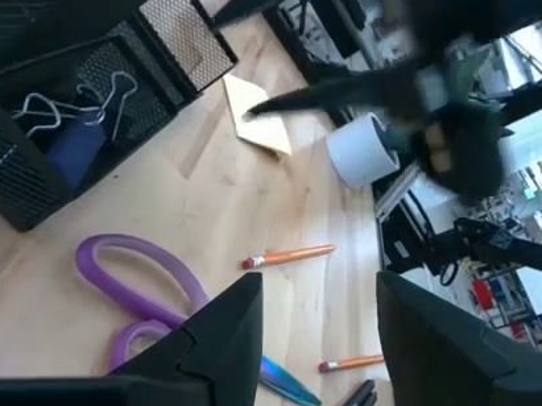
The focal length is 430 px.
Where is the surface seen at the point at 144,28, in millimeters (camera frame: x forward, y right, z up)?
(340, -99, 137)

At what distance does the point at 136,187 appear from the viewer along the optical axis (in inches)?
10.61

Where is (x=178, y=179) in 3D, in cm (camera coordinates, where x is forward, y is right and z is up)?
(31.0, -6.6, 1.6)

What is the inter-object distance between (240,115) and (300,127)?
0.565 feet

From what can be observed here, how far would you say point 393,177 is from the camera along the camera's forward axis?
79.1 cm

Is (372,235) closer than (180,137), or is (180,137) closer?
(180,137)

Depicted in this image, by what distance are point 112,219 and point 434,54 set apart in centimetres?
18.7

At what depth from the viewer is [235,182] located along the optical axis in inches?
15.06

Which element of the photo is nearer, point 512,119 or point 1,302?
point 1,302

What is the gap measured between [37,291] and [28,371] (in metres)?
0.034

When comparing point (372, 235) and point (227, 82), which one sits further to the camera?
point (372, 235)

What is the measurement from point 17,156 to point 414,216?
2.666 feet

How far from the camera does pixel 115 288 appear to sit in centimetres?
21.8

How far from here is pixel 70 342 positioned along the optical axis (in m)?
0.193

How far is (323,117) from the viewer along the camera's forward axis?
2.484 ft

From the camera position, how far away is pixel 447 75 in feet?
0.623

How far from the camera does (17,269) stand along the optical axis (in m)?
0.188

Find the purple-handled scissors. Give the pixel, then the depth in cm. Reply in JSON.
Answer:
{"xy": [141, 291], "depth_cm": 23.8}
